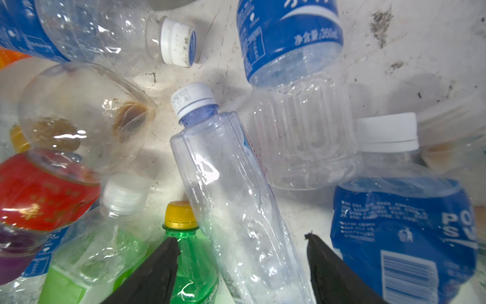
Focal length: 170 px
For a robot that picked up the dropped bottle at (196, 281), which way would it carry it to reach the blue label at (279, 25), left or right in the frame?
right
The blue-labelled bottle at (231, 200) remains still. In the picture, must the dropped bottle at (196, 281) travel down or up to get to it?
up
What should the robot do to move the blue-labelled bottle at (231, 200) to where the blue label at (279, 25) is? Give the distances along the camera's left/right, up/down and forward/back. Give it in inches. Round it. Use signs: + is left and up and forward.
-1, 4, -1
